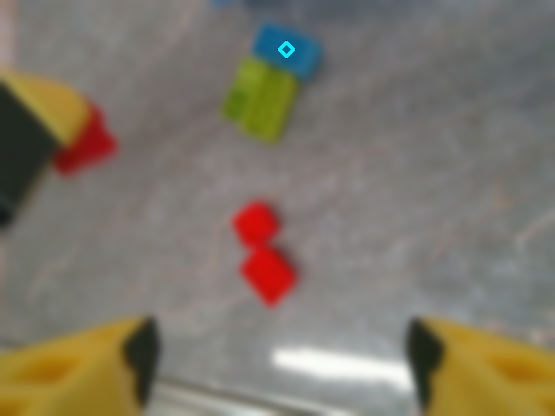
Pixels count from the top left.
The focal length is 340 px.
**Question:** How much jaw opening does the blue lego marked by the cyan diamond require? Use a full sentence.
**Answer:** The physical width of the blue lego marked by the cyan diamond comes out to 34 millimeters.

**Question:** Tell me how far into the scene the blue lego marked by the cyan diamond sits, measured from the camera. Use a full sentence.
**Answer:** The blue lego marked by the cyan diamond appears at a camera distance of 311 millimeters.

